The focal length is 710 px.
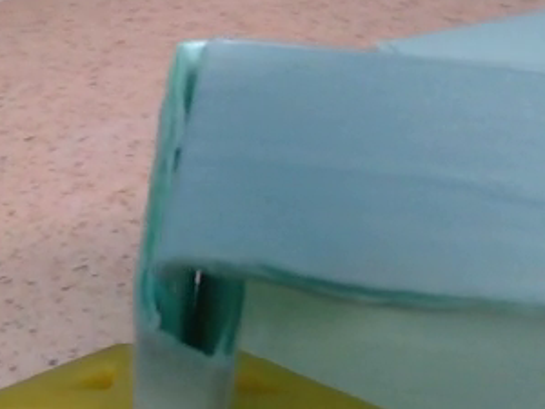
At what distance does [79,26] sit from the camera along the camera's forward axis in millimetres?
426

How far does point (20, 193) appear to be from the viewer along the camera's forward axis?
1.072ft

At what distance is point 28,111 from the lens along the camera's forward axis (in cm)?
37.0

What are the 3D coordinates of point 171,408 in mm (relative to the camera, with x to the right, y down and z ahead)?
(-9, 17, 61)

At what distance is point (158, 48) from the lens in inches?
15.79

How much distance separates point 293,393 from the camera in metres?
0.080

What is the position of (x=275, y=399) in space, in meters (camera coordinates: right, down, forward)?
(0.000, 0.020, 0.078)

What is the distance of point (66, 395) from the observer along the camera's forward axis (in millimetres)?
75

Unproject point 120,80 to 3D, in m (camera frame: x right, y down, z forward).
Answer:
(-0.084, -0.068, 0.382)

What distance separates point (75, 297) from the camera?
28.3cm

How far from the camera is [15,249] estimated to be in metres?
0.303

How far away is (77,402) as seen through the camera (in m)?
0.074
